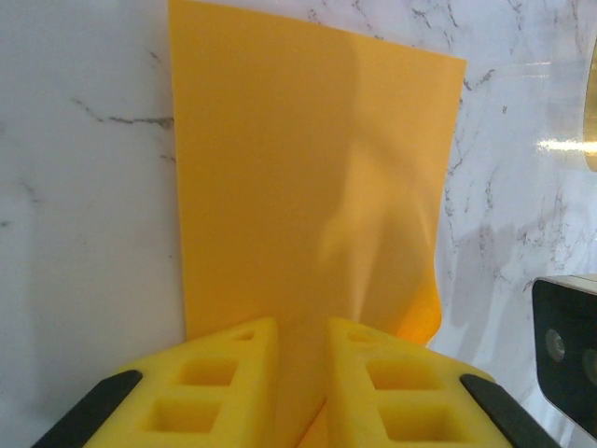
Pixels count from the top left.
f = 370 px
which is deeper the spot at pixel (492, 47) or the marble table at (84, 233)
spot at pixel (492, 47)

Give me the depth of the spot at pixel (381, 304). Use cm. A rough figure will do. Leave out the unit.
12

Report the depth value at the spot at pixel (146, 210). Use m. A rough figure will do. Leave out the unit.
0.07

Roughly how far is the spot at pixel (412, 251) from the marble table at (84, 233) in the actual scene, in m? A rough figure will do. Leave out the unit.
0.10

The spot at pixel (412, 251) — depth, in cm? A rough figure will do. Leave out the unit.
13

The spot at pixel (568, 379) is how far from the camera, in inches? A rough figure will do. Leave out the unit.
5

